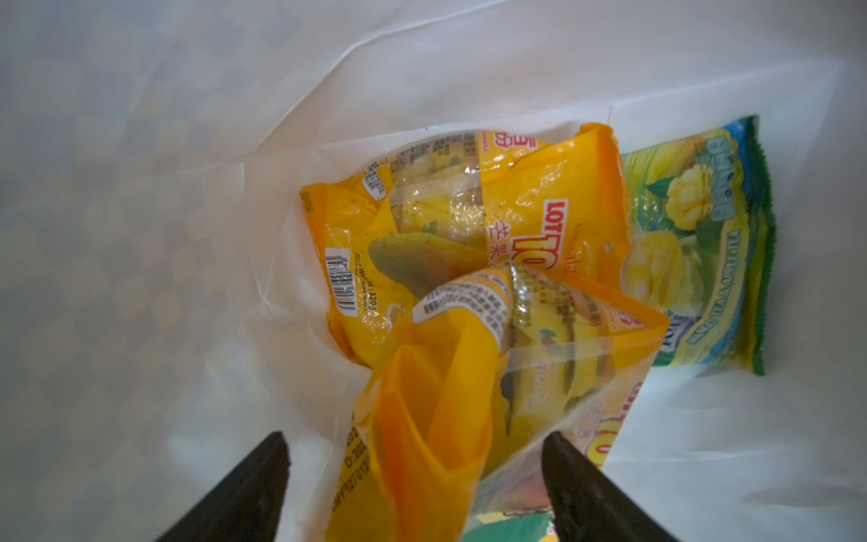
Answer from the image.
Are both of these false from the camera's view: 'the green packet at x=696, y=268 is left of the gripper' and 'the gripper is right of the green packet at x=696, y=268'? Yes.
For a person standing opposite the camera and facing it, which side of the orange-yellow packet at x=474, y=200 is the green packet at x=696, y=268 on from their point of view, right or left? Left.
